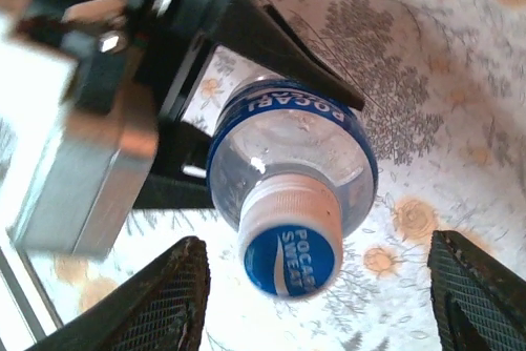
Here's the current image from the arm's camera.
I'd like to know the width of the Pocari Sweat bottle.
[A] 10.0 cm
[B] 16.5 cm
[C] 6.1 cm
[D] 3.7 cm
[C]
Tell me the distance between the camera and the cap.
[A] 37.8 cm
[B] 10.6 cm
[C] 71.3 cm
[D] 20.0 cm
[B]
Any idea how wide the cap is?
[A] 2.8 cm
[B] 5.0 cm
[A]
